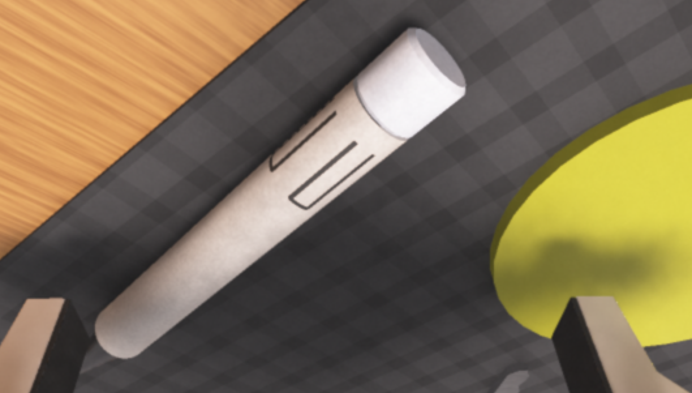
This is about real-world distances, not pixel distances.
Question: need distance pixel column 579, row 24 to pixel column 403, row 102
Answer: 3.6cm

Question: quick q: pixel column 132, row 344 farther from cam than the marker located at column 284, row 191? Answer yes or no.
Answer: yes

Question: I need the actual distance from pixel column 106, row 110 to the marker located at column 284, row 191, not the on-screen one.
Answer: 3.9cm

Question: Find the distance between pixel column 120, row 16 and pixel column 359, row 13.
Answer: 4.1cm

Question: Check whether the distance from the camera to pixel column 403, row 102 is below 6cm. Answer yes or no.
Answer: no

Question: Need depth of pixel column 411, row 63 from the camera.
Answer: 9.4cm

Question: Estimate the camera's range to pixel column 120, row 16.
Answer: 10.0cm

